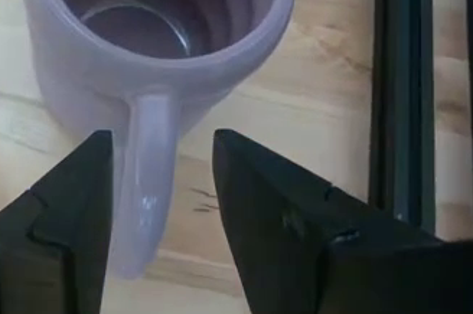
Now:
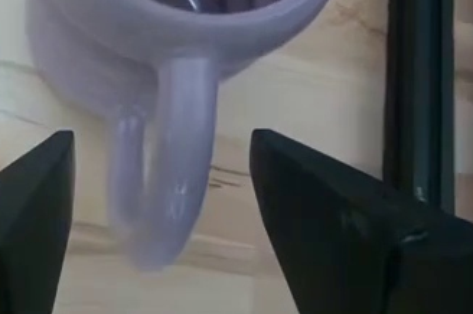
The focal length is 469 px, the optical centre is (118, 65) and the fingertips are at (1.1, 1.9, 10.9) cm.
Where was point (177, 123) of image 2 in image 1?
[143, 149]
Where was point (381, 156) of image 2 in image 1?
[367, 185]
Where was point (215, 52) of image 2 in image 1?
[175, 90]
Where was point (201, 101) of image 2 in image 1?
[163, 130]
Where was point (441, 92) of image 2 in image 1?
[421, 122]
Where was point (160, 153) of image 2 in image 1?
[132, 173]
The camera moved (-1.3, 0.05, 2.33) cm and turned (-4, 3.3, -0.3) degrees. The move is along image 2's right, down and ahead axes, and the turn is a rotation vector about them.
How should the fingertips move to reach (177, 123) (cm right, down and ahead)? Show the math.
Match in image 1: (143, 149)
Lens distortion: small
Corrected for the turn = (143, 149) rotated by (4, -3.3, 0.3) degrees = (115, 116)
Shift in x = 115 - 177 = -62 px
Pixels from centre = 115 - 118 = -3 px
Depth = (focal length · move right - pixels from centre · move ahead) / shift = (469 · (-1.3) - (-3) · 2.33) / (-62) = (-609.7 - (-6.99)) / (-62) = -602.71 / (-62) = 9.7 cm
Right of the camera = (x - centre x) · depth / focal length = (177 - 118) · 9.7 / 469 = 1.2 cm
Down from the camera = (y - centre y) · depth / focal length = (123 - 65) · 9.7 / 469 = 1.2 cm
Offset = (right, down, depth) - fingertips = (1.2, 1.2, 9.7) - (1.1, 1.9, 10.9) = (0.1, -0.7, -1.2) cm
Would the fingertips close on that exact spot? maybe
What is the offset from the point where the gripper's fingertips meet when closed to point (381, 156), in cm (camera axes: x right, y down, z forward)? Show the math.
Match in image 1: (367, 185)
Lens distortion: small
Corrected for the turn = (367, 185) rotated by (4, -3.3, 0.3) degrees = (329, 149)
Shift in x = 329 - 381 = -52 px
Pixels from centre = 329 - 118 = 211 px
Depth = (focal length · move right - pixels from centre · move ahead) / shift = (469 · (-1.3) - 211 · 2.33) / (-52) = (-609.7 - 491.63) / (-52) = -1101.33 / (-52) = 21.2 cm
Right of the camera = (x - centre x) · depth / focal length = (381 - 118) · 21.2 / 469 = 11.9 cm
Down from the camera = (y - centre y) · depth / focal length = (156 - 65) · 21.2 / 469 = 4.1 cm
Offset = (right, down, depth) - fingertips = (11.9, 4.1, 21.2) - (1.1, 1.9, 10.9) = (10.8, 2.2, 10.3) cm
Would the fingertips close on that exact spot? no
